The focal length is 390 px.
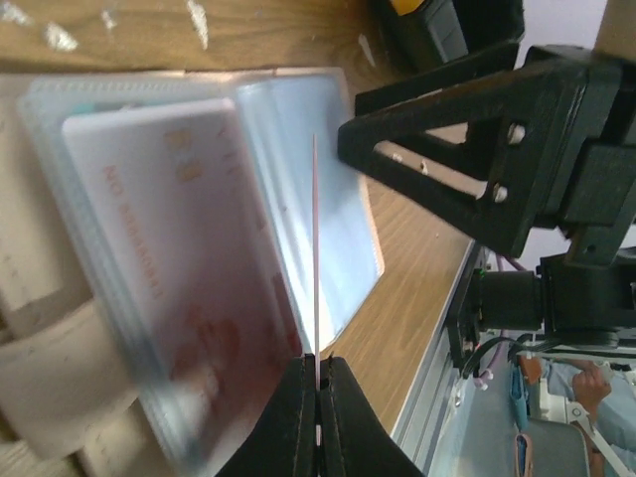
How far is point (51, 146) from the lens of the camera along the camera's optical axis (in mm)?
64

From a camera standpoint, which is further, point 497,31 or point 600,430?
point 600,430

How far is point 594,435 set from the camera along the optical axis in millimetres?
1237

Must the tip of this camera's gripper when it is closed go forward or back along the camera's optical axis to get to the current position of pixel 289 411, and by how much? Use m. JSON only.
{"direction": "back", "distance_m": 0.029}

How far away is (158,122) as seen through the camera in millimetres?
84

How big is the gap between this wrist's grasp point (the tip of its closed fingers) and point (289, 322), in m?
0.032

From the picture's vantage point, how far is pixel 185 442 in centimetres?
8.5

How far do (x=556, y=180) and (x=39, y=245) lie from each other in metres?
0.141

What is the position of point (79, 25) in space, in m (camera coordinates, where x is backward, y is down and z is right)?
(-0.083, -0.047, -0.051)

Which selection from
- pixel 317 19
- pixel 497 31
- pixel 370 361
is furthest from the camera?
pixel 497 31

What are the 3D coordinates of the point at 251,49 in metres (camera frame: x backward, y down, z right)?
(-0.134, -0.067, -0.022)

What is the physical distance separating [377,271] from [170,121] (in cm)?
13.8

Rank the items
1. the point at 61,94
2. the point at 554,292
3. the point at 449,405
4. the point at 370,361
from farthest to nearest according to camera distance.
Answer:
the point at 554,292 > the point at 449,405 > the point at 370,361 > the point at 61,94

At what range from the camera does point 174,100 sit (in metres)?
0.089

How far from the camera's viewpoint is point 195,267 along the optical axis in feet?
0.295

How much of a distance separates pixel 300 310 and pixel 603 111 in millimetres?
111

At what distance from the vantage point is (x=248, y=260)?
0.108 meters

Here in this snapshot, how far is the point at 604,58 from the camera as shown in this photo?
12.1cm

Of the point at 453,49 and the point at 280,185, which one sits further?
the point at 453,49

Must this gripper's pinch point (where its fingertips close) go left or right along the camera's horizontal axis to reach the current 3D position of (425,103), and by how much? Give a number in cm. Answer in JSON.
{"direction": "right", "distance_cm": 3.8}

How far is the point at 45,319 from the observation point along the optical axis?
7.0 cm

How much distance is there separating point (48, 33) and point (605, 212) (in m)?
0.158

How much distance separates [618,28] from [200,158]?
0.139 metres

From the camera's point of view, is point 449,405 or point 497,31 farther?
point 449,405

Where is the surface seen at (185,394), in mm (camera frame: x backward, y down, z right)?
(-85, 33, -29)

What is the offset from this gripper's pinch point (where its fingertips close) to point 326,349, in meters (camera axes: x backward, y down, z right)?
(-0.069, 0.011, 0.003)

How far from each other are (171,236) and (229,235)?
0.064 feet
